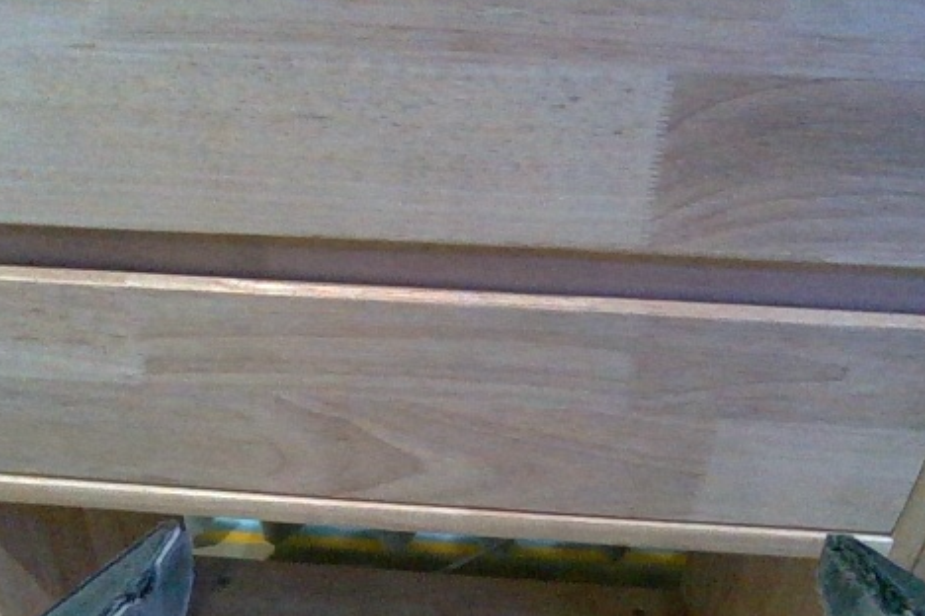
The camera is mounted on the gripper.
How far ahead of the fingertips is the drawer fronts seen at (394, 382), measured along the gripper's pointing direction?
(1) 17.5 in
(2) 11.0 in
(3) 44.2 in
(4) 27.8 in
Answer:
2
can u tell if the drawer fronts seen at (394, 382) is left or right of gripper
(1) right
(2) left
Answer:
2
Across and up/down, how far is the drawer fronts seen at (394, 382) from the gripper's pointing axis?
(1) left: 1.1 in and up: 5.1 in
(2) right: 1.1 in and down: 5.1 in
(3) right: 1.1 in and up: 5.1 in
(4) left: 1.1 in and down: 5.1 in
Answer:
4
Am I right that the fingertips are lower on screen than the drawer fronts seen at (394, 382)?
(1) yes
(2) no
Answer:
1
